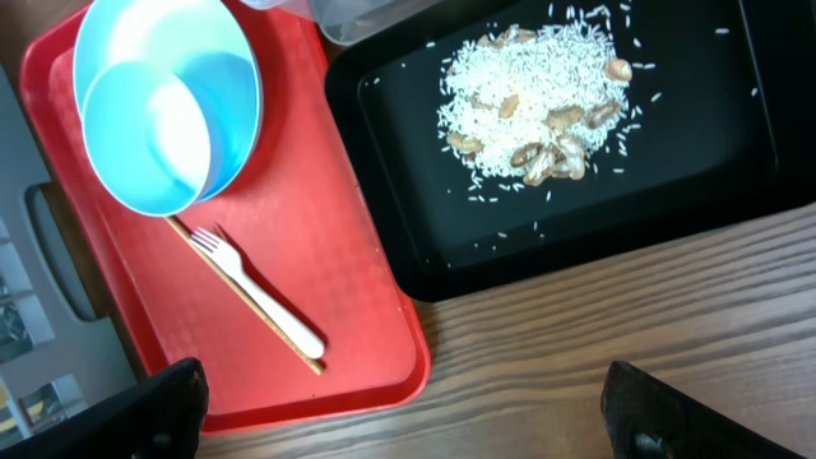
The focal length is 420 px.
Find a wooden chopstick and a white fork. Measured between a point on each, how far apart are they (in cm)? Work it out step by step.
Wooden chopstick: pixel (313, 364), depth ≈ 37.8 cm
White fork: pixel (205, 241), depth ≈ 37.8 cm
Gap in the image plane ≈ 14.9 cm
Depth gap = 37.8 - 37.8 = 0.0 cm
Straight-line distance = √(gap in the image plane² + depth gap²) = √(14.9² + 0.0²) = 14.9 cm
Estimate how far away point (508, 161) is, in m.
0.298
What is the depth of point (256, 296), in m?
0.374
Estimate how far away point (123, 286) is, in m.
0.415
